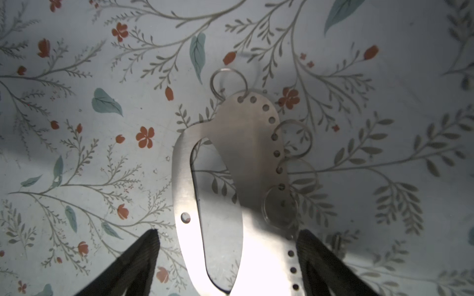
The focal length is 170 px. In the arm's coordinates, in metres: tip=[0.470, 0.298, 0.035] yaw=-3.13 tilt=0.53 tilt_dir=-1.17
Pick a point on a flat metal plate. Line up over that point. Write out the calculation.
Flat metal plate: pixel (246, 158)
Where the gripper would land: (233, 221)
Error right in the image ≈ 0.008 m
Error up in the image ≈ 0.042 m
Image right, in the arm's axes = (cos(yaw), sin(yaw)) = (cos(-3.13), sin(-3.13)) = (-1.000, -0.012)
Image up, in the arm's axes = (-sin(yaw), cos(yaw)) = (0.012, -1.000)
Move = error right × image right + error up × image up = 0.008 × (-1.000, -0.012) + 0.042 × (0.012, -1.000) = (-0.007, -0.042) m
Goal = tip + move = (0.470, 0.298) + (-0.007, -0.042) = (0.463, 0.256) m
Distance to move = √((-0.007)² + (-0.042)²) = 0.043 m
Lined up before the move (within 0.02 m)? 0.043 ≥ 0.02, so no
